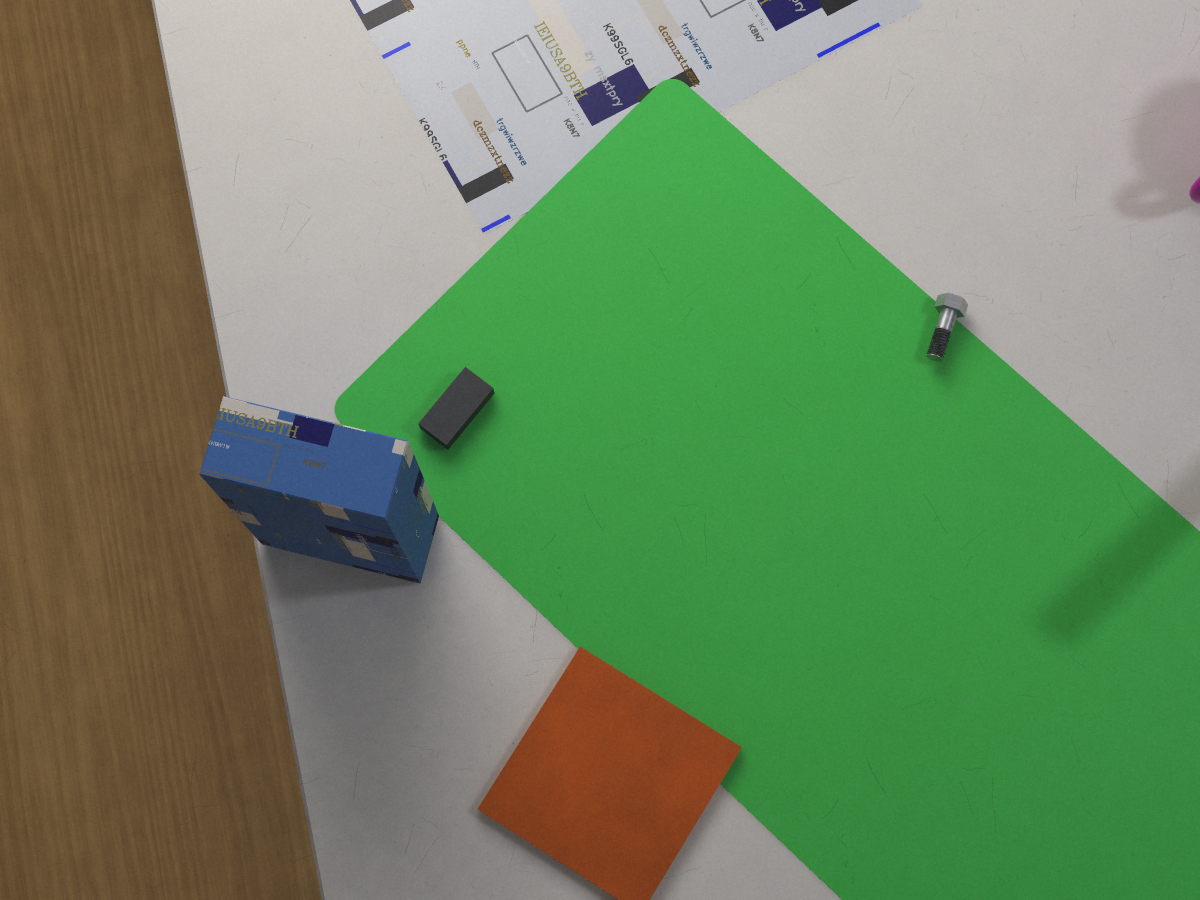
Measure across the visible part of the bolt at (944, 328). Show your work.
Actual size ≈ 3.9 cm
Edges: (935, 360), (954, 294)
Apparent size = √((954 - 935)² + (360 - 294)²) = 69 px
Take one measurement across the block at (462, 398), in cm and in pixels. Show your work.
Actual size ≈ 4.3 cm
Edges: (432, 437), (480, 378)
Apparent size = √((480 - 432)² + (437 - 378)²) = 76 px
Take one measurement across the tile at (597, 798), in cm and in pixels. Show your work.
Actual size ≈ 10.3 cm
Edges: (559, 861), (661, 697)
Apparent size = √((661 - 559)² + (861 - 697)²) = 193 px
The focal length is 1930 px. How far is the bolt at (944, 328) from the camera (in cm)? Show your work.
Depth = focal length · actual size / apparent size = 1930 · 3.9 / 69 = 109.1 cm
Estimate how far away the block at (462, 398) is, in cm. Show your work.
Depth = focal length · actual size / apparent size = 1930 · 4.3 / 76 = 109.2 cm
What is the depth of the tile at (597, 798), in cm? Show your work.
Depth = focal length · actual size / apparent size = 1930 · 10.3 / 193 = 103.0 cm
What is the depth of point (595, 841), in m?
1.03
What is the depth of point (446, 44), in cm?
114.8
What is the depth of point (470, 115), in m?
1.14
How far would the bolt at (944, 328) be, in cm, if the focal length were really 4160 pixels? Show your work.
Depth = focal length · actual size / apparent size = 4160 · 3.9 / 69 = 235.1 cm
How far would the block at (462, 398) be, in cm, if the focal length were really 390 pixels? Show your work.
Depth = focal length · actual size / apparent size = 390 · 4.3 / 76 = 22.1 cm
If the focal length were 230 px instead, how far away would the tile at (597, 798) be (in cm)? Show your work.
Depth = focal length · actual size / apparent size = 230 · 10.3 / 193 = 12.3 cm
